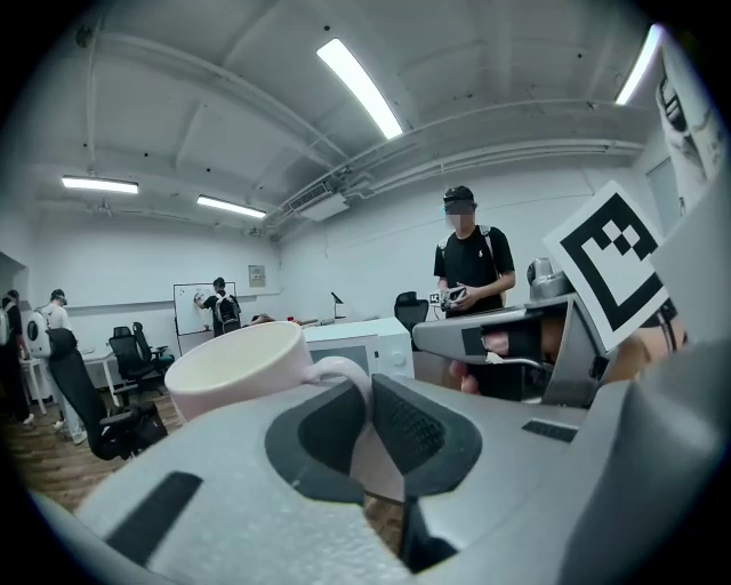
- Distance of point x=474, y=155 from the lens? Tell me briefly.
- It's about 1.80 m away.
- Let me check the distance from point x=481, y=339 to point x=361, y=147. Tell me briefly.
- Estimated: 3.36 m.
- distance from camera to point x=270, y=250? Tell me briefly.
- It's 4.38 m away.
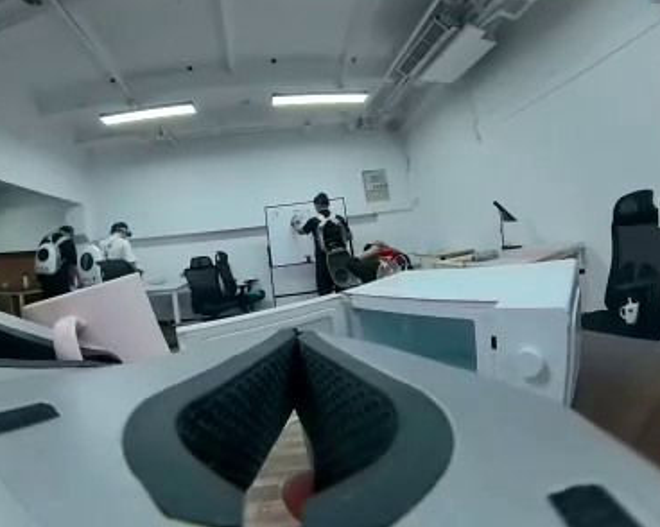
- Distance of point x=512, y=215 from the lens? Tell me briefly.
- It's about 2.59 m away.
- Let me check the distance from point x=201, y=215 to point x=341, y=81. Tell me briefly.
- Estimated: 2.98 m.
- distance from camera to point x=341, y=81? Tell me briefly.
- It's 3.18 m away.
